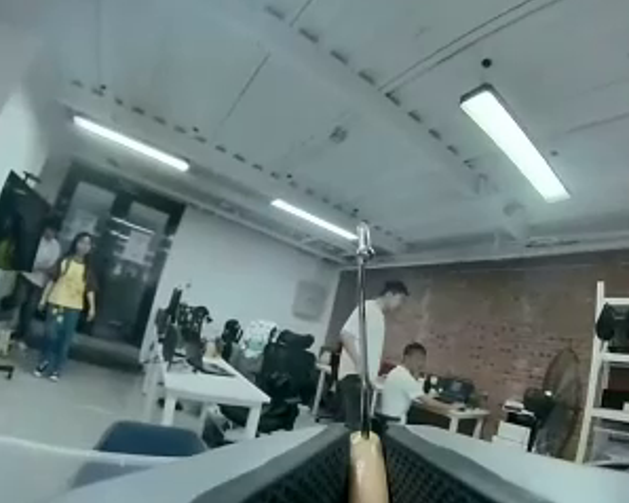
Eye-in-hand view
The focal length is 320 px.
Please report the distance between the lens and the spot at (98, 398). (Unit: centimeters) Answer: Its depth is about 269.7 centimeters.
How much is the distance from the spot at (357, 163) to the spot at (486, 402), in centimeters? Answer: It comes to 284.9 centimeters.
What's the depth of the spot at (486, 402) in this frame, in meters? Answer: I'd estimate 2.842 meters.
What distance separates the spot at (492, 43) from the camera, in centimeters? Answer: That's 140.9 centimeters.
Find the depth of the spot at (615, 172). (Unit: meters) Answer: 1.836 meters.
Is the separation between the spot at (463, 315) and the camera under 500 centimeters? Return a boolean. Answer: true
